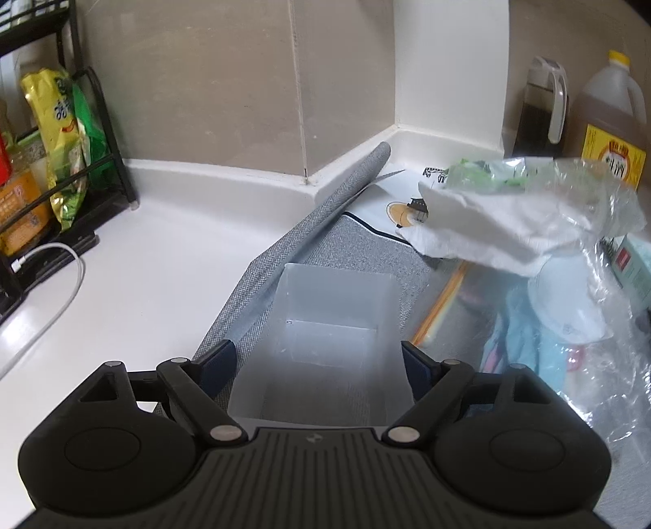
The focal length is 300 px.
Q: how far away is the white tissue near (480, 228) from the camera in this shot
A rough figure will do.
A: 18 centimeters
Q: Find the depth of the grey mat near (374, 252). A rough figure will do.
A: 23 centimeters
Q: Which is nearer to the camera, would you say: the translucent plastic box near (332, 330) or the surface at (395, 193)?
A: the translucent plastic box near (332, 330)
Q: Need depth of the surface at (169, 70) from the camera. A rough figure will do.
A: 22 centimeters
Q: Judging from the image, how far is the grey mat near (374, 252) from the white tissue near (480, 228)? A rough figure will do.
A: 8 centimeters
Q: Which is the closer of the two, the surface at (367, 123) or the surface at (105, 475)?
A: the surface at (105, 475)
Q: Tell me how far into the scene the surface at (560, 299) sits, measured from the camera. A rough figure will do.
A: 12 centimeters
